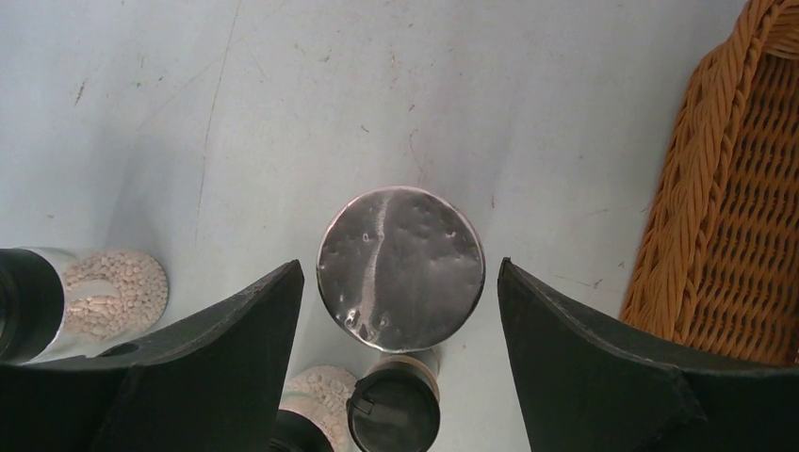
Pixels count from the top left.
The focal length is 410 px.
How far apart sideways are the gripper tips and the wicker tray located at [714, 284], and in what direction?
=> 20.0 cm right, approximately.
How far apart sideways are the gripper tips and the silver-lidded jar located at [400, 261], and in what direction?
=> 0.1 cm right, approximately.
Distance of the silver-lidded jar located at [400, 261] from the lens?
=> Roughly 13.5 cm.
